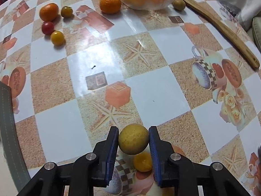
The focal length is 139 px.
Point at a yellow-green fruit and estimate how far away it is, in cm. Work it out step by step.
Location: (133, 138)
Edges: (133, 123), (133, 154)
Size in the image = 154 − 123 = 31 px
Physical size ≈ 2.5 cm
Depth = focal length × physical size ÷ size in the image = 139 × 2.5 ÷ 31 = 11.2 cm
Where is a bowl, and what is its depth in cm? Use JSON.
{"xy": [145, 1], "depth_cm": 17.9}
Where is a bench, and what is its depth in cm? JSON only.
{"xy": [154, 89], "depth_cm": 16.9}
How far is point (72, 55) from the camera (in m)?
0.177
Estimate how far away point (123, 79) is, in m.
0.170
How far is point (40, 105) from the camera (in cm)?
15.1
